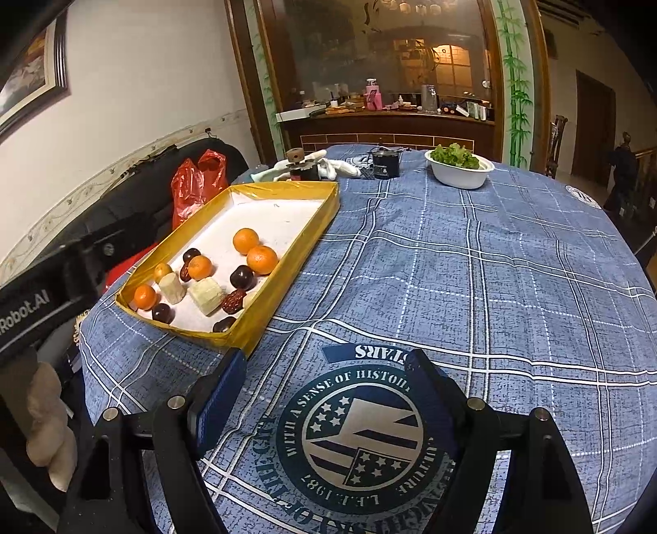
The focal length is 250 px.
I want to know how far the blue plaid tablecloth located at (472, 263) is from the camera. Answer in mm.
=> 263
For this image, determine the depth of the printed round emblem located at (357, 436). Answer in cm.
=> 15
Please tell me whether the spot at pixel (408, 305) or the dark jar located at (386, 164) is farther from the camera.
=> dark jar located at (386, 164)
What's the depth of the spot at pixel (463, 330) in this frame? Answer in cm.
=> 20
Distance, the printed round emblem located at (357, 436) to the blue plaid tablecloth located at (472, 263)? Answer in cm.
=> 23
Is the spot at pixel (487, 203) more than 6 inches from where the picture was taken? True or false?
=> True.
